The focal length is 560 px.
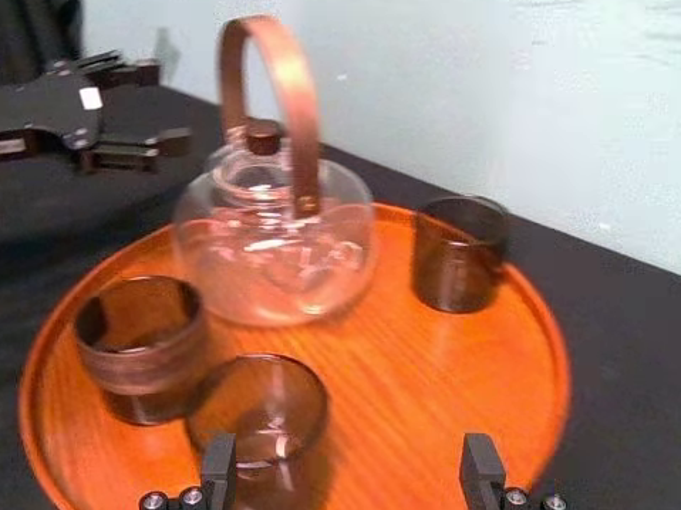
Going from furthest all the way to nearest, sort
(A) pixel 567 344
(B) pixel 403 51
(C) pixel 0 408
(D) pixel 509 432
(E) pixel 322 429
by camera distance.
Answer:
(B) pixel 403 51 → (A) pixel 567 344 → (C) pixel 0 408 → (D) pixel 509 432 → (E) pixel 322 429

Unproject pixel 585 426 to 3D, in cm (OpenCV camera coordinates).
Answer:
(13.6, 9.6, 30.8)

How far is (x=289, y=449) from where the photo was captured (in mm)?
293

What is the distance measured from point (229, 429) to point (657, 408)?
24.2cm

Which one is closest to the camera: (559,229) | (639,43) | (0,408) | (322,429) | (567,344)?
(322,429)

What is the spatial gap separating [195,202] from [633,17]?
32.1 centimetres

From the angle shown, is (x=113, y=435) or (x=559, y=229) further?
(x=559, y=229)

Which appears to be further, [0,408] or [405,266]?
[405,266]

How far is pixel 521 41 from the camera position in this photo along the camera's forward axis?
0.449 metres

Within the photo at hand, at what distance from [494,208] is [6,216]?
1.440ft

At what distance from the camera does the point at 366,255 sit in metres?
0.379

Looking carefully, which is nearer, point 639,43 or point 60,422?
point 60,422

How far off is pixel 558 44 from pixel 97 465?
423 mm

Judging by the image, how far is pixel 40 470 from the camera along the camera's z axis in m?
0.265

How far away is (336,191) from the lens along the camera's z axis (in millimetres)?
372

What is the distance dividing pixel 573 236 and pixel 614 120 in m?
0.104

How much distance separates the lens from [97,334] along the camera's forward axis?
0.316 m

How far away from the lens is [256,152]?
356mm

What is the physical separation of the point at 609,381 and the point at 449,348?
0.096 meters

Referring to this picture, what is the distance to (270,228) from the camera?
34.1cm

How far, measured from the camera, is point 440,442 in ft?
0.971

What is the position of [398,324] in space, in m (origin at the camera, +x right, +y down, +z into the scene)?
(0.039, 0.047, 0.376)

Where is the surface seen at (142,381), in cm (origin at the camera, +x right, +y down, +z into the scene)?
(-10.2, 6.5, 28.3)
